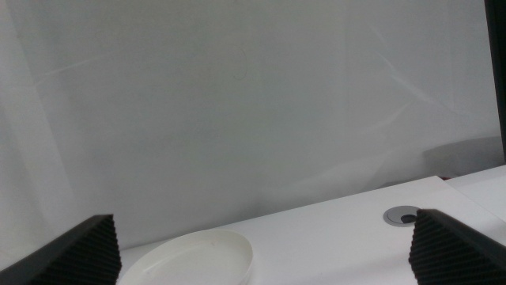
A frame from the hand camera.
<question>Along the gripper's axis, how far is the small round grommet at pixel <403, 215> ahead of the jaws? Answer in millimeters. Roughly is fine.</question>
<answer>I'd say 344 mm.</answer>
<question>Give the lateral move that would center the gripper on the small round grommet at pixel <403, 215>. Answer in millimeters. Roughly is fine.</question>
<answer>207 mm right to line up with the small round grommet at pixel <403, 215>.</answer>
